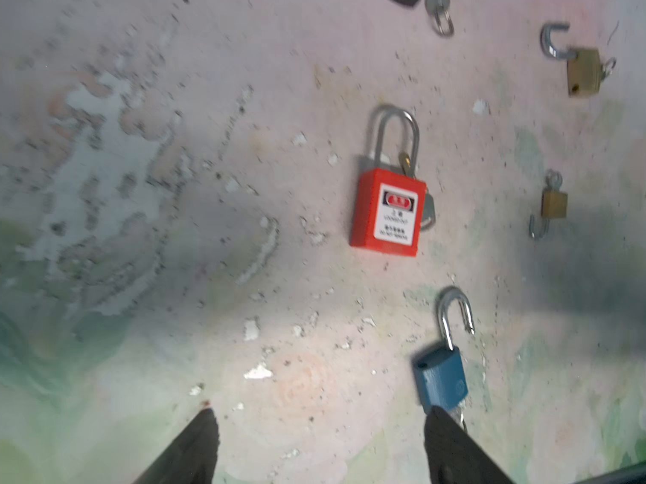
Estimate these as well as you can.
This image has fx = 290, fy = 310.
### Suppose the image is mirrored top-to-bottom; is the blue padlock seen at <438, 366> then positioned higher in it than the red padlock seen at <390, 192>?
Yes

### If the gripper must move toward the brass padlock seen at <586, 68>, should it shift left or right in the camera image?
Right

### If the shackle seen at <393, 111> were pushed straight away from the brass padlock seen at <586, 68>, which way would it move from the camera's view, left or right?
Left

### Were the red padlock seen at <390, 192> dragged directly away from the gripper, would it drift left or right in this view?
Right

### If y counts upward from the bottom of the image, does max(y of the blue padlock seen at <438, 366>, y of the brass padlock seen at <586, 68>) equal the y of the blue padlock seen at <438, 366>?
No

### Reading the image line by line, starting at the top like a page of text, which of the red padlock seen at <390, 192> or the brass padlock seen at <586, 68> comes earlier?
The brass padlock

